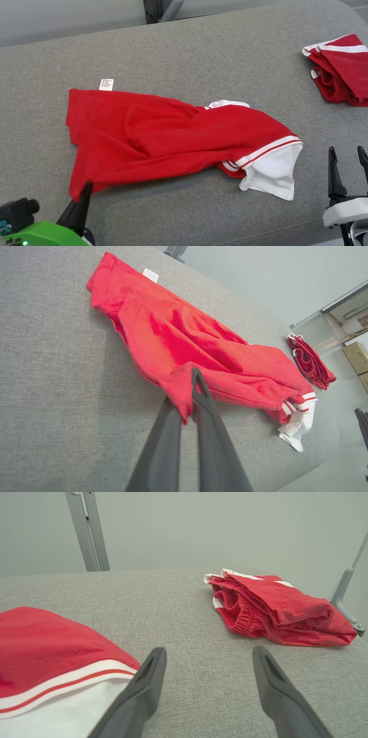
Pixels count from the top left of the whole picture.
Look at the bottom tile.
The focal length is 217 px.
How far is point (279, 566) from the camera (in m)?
0.832
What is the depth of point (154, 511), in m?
0.622
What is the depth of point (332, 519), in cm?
75.8
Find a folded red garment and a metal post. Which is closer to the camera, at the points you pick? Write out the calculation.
Folded red garment: pixel (281, 609), depth ≈ 22.5 cm
Metal post: pixel (85, 522), depth ≈ 59.8 cm
Depths: 22.5 < 59.8
Answer: folded red garment
